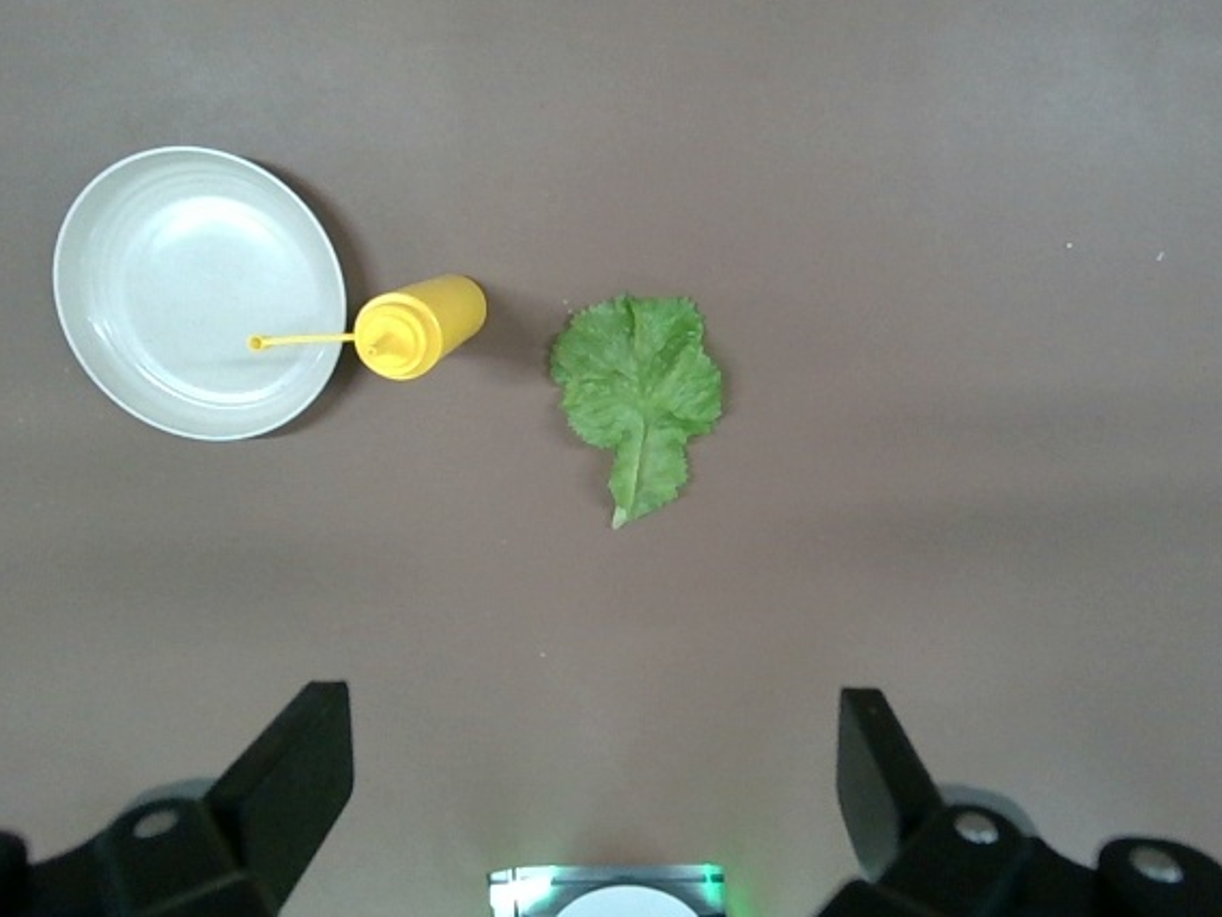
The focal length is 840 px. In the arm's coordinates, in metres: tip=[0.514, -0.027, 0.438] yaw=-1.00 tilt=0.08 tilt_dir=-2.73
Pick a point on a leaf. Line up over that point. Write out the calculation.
Leaf: at (635, 373)
Spot straight below the gripper: (642, 371)
Gap right in the picture ≈ -0.004 m
Gap up in the picture ≈ -0.001 m
Picture right, in the arm's axes = (cos(yaw), sin(yaw)) = (cos(-1.00), sin(-1.00)) = (0.540, -0.841)
Picture up, in the arm's axes = (-sin(yaw), cos(yaw)) = (0.841, 0.540)
Move = gap right × picture right + gap up × picture up = -0.004 × (0.540, -0.841) + (-0.001) × (0.841, 0.540) = (-0.003, 0.003) m
Goal = tip + move = (0.514, -0.027) + (-0.003, 0.003) = (0.511, -0.024) m
Distance to move = √((-0.003)² + 0.003²) = 0.004 m
Lined up already (within 0.02 m)? 0.004 < 0.02, so yes
